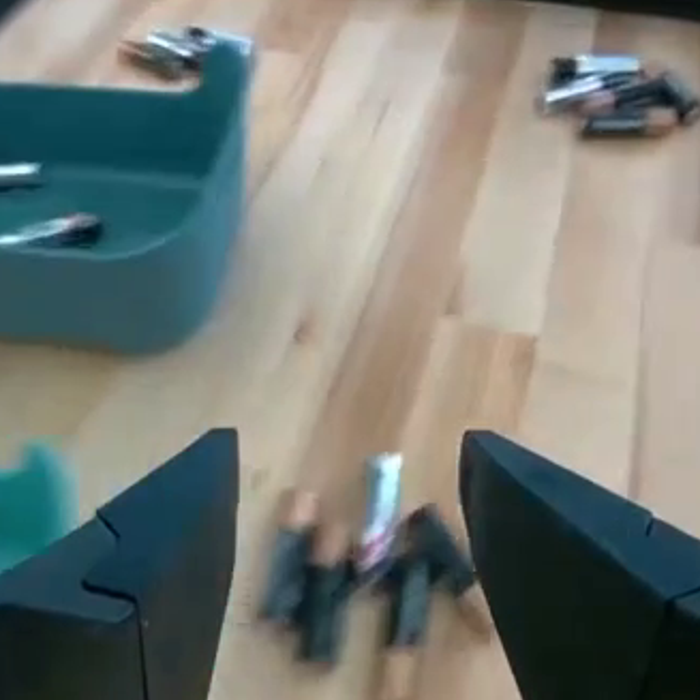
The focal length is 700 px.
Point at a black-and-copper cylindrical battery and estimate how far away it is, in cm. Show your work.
Location: (281, 600)
Opposite edges: (279, 621), (303, 490)
Span in pixels = sqrt((303 - 279)**2 + (621 - 490)**2) = 133 px
Physical span ~ 4.8 cm
Depth = focal length * physical span / span in pixels = 700 * 4.8 / 133 = 25.3 cm
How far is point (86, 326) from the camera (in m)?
0.290
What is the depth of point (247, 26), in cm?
47.8
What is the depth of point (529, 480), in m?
0.086
